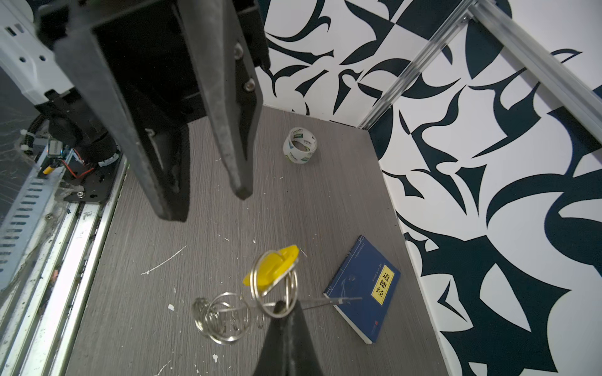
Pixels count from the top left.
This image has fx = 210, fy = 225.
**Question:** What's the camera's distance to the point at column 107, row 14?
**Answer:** About 89 millimeters.

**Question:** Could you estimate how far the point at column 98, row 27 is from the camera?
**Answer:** About 89 millimeters.

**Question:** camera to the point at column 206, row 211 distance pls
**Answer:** About 446 millimeters.

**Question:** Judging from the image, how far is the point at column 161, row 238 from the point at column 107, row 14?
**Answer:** About 375 millimeters.

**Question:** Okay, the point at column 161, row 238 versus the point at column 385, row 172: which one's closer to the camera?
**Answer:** The point at column 161, row 238.

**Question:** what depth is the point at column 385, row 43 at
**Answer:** About 609 millimeters.

